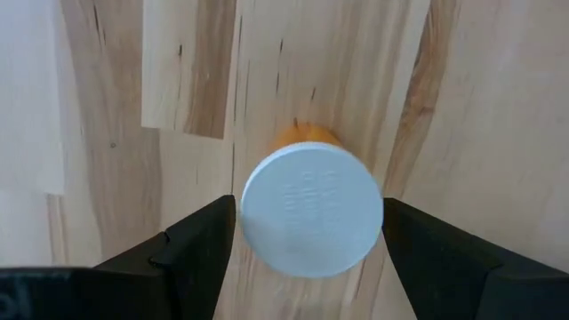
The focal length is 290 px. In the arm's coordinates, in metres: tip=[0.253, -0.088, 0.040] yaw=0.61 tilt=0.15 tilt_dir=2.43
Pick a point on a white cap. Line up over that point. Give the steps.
White cap: pixel (313, 201)
Spot straight below the gripper: (313, 212)
Gap right in the image ≈ -0.001 m
Gap up in the image ≈ 0.011 m
Image right, in the arm's axes = (cos(yaw), sin(yaw)) = (cos(0.61), sin(0.61)) = (0.820, 0.573)
Image up, in the arm's axes = (-sin(yaw), cos(yaw)) = (-0.573, 0.820)
Move = gap right × image right + gap up × image up = -0.001 × (0.820, 0.573) + 0.011 × (-0.573, 0.820) = (-0.007, 0.008) m
Goal = tip + move = (0.253, -0.088) + (-0.007, 0.008) = (0.246, -0.080) m
Length of the move = √((-0.007)² + 0.008²) = 0.011 m
Lined up before the move (within 0.02 m)? 0.011 < 0.02, so yes
